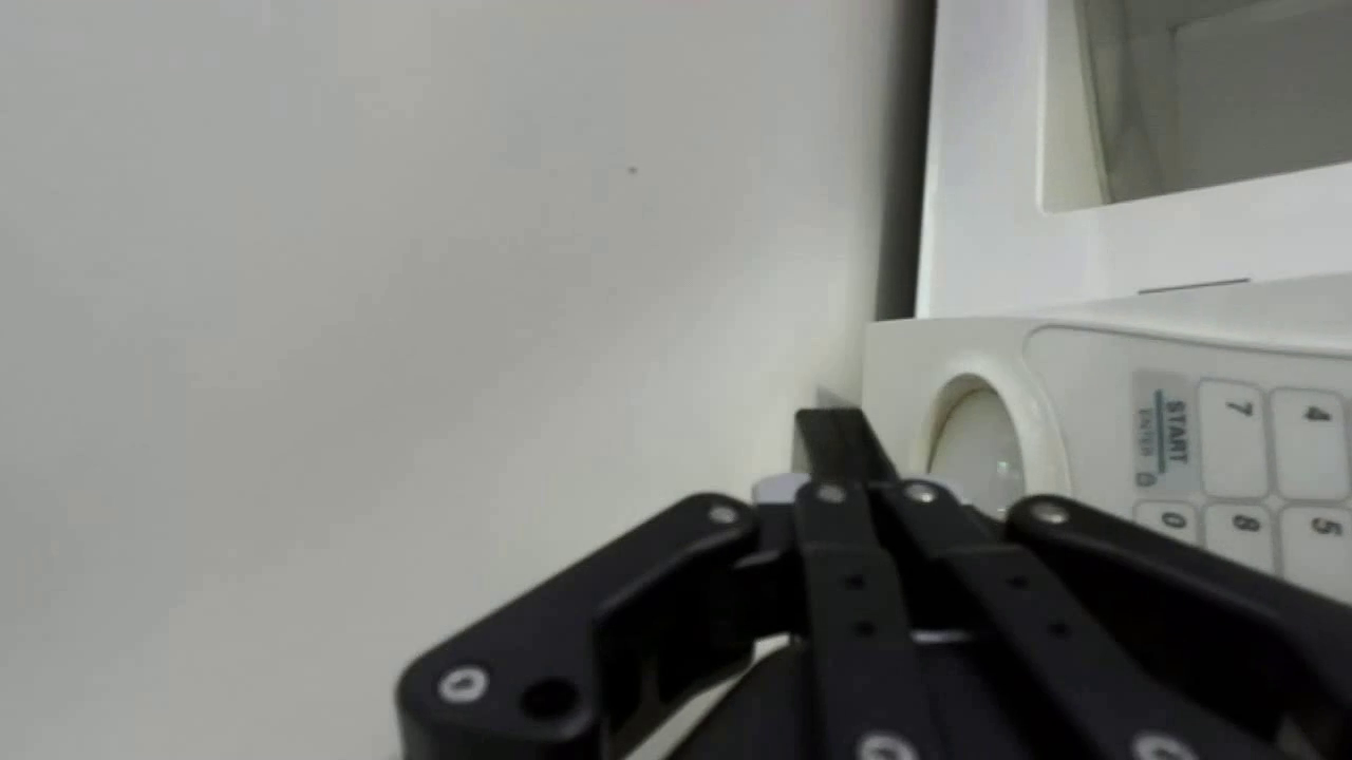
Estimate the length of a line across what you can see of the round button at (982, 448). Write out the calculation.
Real span: about 1.9 cm
Endpoints: (941, 430), (1022, 466)
Span in pixels = sqrt((1022 - 941)^2 + (466 - 430)^2) = 89 px
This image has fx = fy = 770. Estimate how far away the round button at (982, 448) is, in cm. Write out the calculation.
Distance from the camera = focal length * real span / span in pixels = 770 * 1.9 / 89 = 16.4 cm
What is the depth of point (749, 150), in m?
0.18
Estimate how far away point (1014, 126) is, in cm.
22.3
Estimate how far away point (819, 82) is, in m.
0.21
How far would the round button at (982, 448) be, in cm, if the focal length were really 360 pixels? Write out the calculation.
Distance from the camera = focal length * real span / span in pixels = 360 * 1.9 / 89 = 7.7 cm
